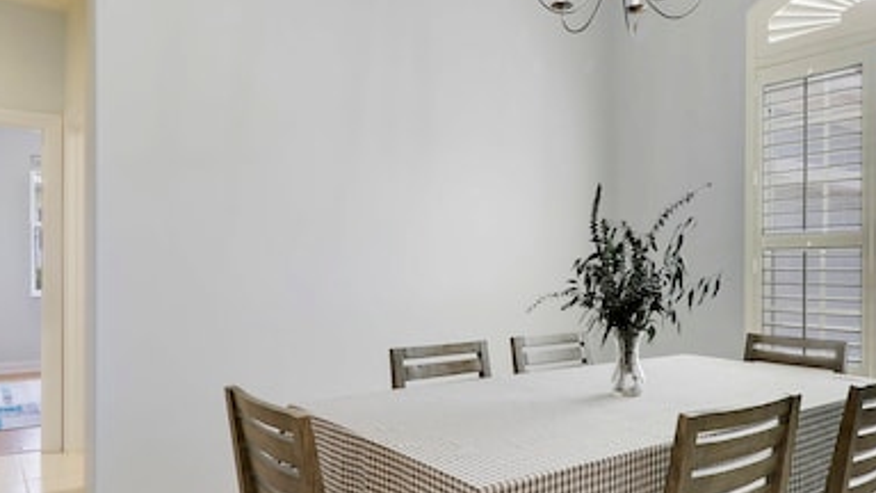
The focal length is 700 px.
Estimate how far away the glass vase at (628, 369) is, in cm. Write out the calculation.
Edge pixels: (632, 335), (628, 396)
Actual size ≈ 20.3 cm
Size in pixels = √((632 - 628)² + (396 - 335)²) = 61 px
Distance from the camera = focal length × actual size / size in pixels = 700 × 20.3 / 61 = 233.0 cm
